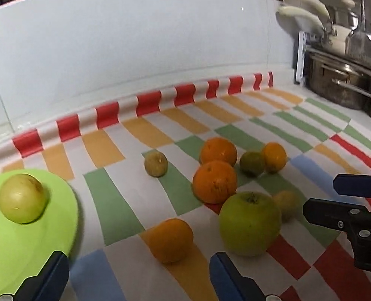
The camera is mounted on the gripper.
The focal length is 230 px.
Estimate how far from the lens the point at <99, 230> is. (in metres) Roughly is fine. 0.18m.
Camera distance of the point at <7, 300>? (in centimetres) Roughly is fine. 5cm.
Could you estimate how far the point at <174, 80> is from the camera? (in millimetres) 420mm.
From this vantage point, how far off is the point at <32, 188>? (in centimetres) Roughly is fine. 17cm.
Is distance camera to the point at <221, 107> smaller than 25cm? No.
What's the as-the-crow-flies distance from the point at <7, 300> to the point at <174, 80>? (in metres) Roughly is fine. 0.42m.
